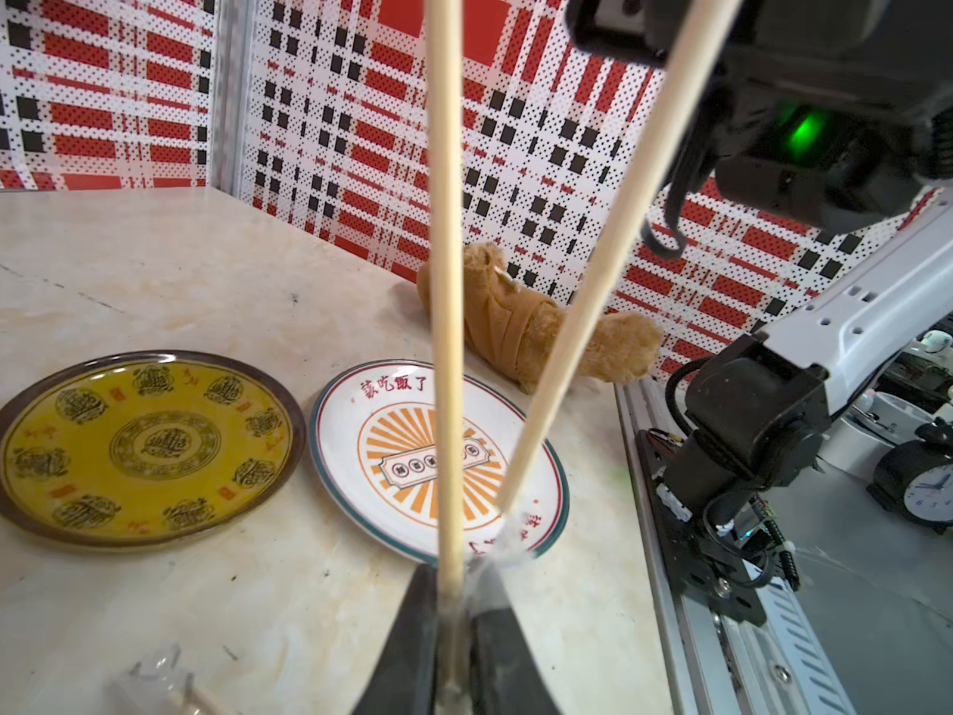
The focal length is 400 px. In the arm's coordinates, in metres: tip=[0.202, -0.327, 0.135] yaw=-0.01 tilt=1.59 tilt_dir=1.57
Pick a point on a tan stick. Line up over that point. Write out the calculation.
Tan stick: pixel (451, 562)
Spot straight below the gripper: (451, 581)
Offset right in the picture ~ -0.007 m
Offset up in the picture ~ -0.012 m, ignoring height (the point only appears above the landing spot because of the viewpoint)
Picture right, in the arm's axes = (cos(yaw), sin(yaw)) = (cos(-0.01), sin(-0.01)) = (1.000, -0.010)
Picture up, in the arm's axes = (-sin(yaw), cos(yaw)) = (0.010, 1.000)
Move = offset right * picture right + offset up * picture up = -0.007 * (1.000, -0.010) + (-0.012) * (0.010, 1.000) = (-0.007, -0.012) m
Target = tip + move = (0.202, -0.327) + (-0.007, -0.012) = (0.195, -0.339) m
Distance to move = sqrt((-0.007)**2 + (-0.012)**2) = 0.014 m
Lined up before the move (within 0.02 m)? 0.014 < 0.02, so yes
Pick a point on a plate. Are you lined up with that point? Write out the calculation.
Plate: pixel (141, 448)
Spot straight below the gripper: (451, 581)
Offset right in the picture ~ -0.154 m
Offset up in the picture ~ 0.125 m
Picture right, in the arm's axes = (cos(yaw), sin(yaw)) = (cos(-0.01), sin(-0.01)) = (1.000, -0.010)
Picture up, in the arm's axes = (-sin(yaw), cos(yaw)) = (0.010, 1.000)
Move = offset right * picture right + offset up * picture up = -0.154 * (1.000, -0.010) + 0.125 * (0.010, 1.000) = (-0.153, 0.127) m
Target = tip + move = (0.202, -0.327) + (-0.153, 0.127) = (0.049, -0.200) m
Distance to move = sqrt((-0.153)**2 + 0.127**2) = 0.199 m
Lined up (within 0.02 m)? 0.199 >= 0.02, so no
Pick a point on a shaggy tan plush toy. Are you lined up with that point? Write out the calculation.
Shaggy tan plush toy: pixel (514, 319)
Spot straight below the gripper: (451, 581)
Offset right in the picture ~ 0.085 m
Offset up in the picture ~ 0.336 m
Picture right, in the arm's axes = (cos(yaw), sin(yaw)) = (cos(-0.01), sin(-0.01)) = (1.000, -0.010)
Picture up, in the arm's axes = (-sin(yaw), cos(yaw)) = (0.010, 1.000)
Move = offset right * picture right + offset up * picture up = 0.085 * (1.000, -0.010) + 0.336 * (0.010, 1.000) = (0.088, 0.335) m
Target = tip + move = (0.202, -0.327) + (0.088, 0.335) = (0.290, 0.008) m
Distance to move = sqrt(0.088**2 + 0.335**2) = 0.346 m
Lined up (within 0.02 m)? 0.346 >= 0.02, so no
